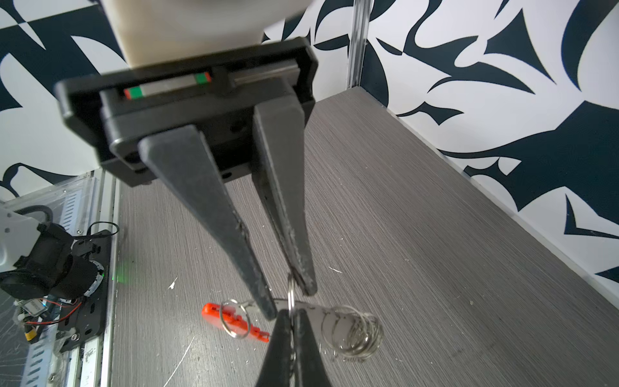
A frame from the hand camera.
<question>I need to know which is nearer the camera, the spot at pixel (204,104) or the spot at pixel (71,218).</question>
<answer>spot at pixel (204,104)</answer>
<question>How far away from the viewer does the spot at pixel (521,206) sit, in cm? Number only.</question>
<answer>40.8</answer>
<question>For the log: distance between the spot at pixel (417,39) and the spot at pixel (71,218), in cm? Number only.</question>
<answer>86.9</answer>
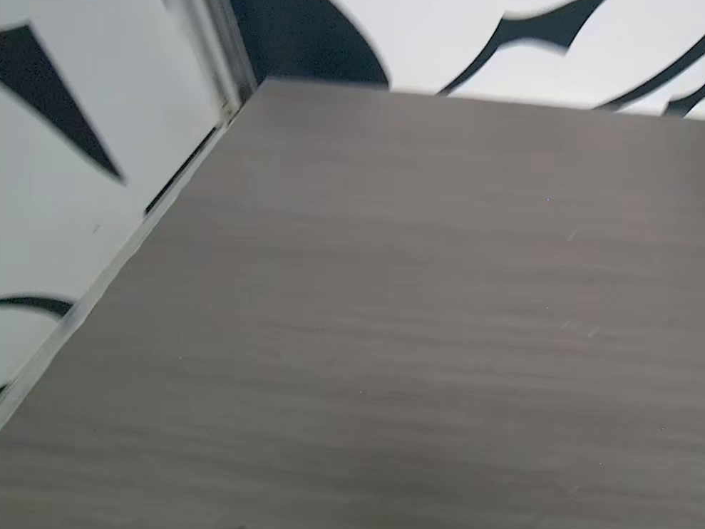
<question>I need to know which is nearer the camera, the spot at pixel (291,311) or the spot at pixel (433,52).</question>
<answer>spot at pixel (291,311)</answer>
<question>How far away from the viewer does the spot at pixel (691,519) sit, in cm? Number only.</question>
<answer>17.2</answer>
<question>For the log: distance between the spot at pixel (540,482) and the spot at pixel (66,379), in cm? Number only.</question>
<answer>24.3</answer>
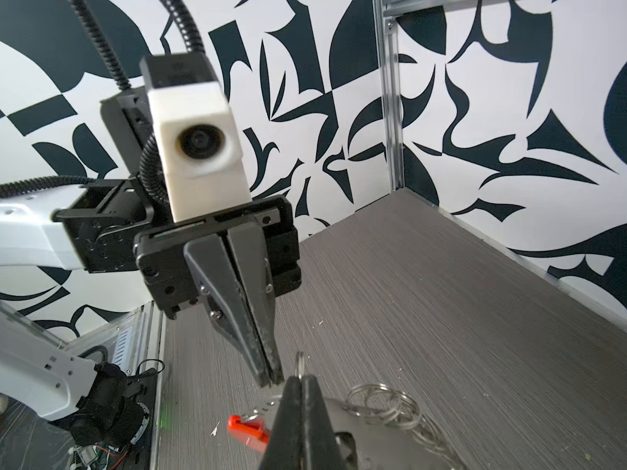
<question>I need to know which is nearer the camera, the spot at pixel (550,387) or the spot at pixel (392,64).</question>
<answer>spot at pixel (550,387)</answer>
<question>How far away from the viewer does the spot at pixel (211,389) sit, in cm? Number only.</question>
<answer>47.7</answer>
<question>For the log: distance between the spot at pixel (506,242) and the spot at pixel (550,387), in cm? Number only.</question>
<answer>27.6</answer>
